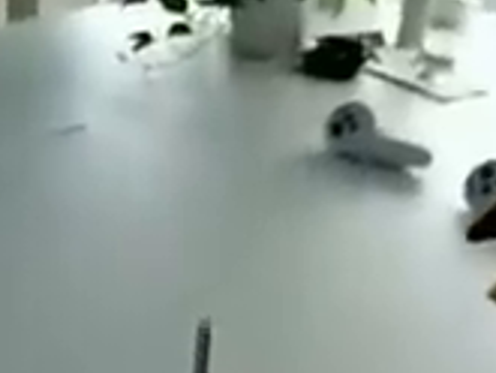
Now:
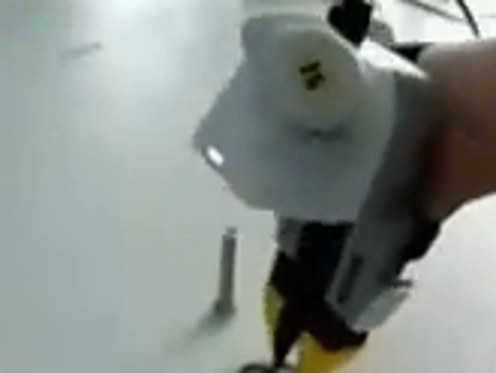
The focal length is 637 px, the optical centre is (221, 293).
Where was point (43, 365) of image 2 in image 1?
out of view
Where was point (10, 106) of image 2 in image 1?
out of view
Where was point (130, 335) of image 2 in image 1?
out of view
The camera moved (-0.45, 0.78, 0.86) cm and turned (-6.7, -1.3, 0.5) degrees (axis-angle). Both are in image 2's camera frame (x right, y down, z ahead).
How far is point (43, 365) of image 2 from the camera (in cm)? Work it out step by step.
In image 1: out of view, so can't triangulate
Estimated depth ~ 34.8 cm
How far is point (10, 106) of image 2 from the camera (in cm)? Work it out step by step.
In image 1: out of view, so can't triangulate
Estimated depth ~ 58.6 cm
